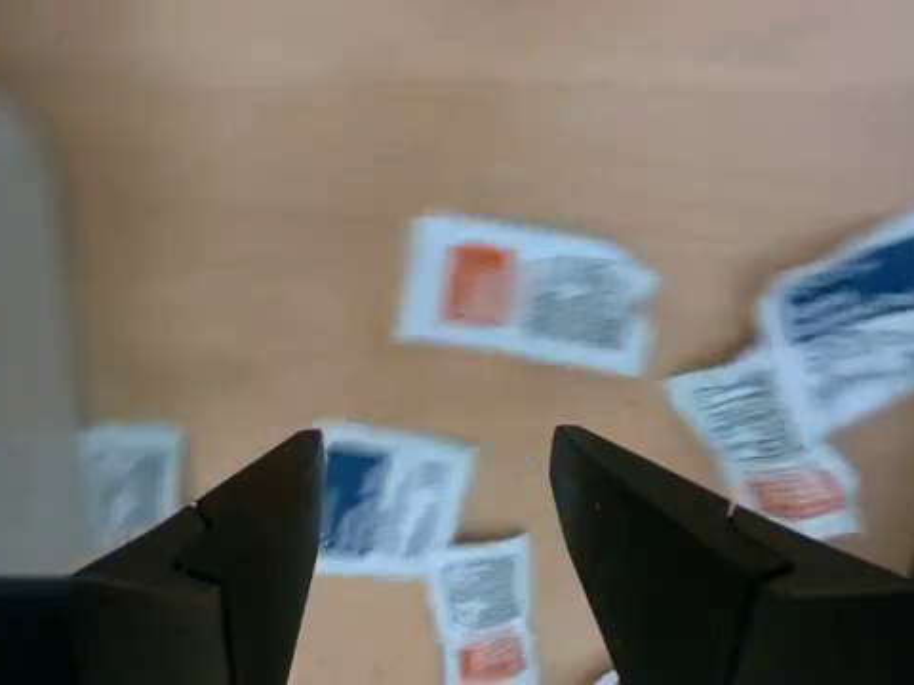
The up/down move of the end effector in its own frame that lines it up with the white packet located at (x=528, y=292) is 1.4 cm up.
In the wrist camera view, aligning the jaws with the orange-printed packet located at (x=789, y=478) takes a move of 10.3 cm to the right and 3.7 cm down.
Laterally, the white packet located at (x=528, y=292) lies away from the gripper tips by 2.8 cm to the right.
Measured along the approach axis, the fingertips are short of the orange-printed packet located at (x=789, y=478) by 4.8 cm.
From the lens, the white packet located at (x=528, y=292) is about 15.5 cm away.
